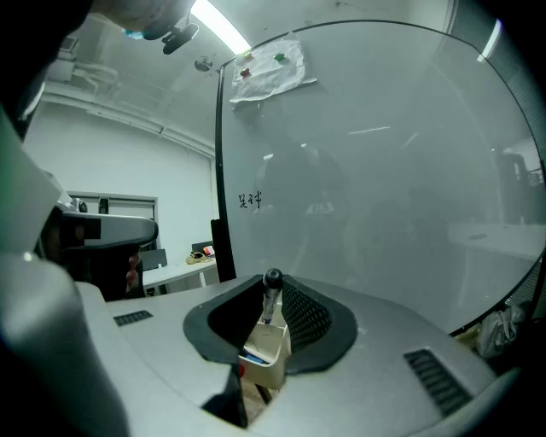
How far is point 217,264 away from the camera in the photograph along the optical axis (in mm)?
246

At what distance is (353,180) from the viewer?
161 millimetres

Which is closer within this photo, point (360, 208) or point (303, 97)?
point (360, 208)

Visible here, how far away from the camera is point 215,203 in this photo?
2.598 metres

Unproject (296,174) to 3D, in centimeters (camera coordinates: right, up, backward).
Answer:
(3.6, 6.4, -19.3)

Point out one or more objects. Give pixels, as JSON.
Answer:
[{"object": "whiteboard marker", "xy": [270, 299]}, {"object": "tray", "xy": [266, 341]}]

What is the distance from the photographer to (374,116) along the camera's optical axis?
0.465 ft

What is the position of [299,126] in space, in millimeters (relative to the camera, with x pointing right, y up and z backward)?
(45, 150, -189)

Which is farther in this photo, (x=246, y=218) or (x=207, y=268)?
(x=207, y=268)

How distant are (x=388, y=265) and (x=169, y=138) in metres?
2.888

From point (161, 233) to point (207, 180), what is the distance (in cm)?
141.6

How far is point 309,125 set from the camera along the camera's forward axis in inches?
7.21

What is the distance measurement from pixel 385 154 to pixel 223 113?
353 millimetres

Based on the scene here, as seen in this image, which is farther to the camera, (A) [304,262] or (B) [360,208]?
(A) [304,262]

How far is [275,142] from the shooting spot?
20.7 cm

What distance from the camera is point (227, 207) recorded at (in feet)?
0.809

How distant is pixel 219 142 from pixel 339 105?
252mm

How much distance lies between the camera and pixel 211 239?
2.364 metres
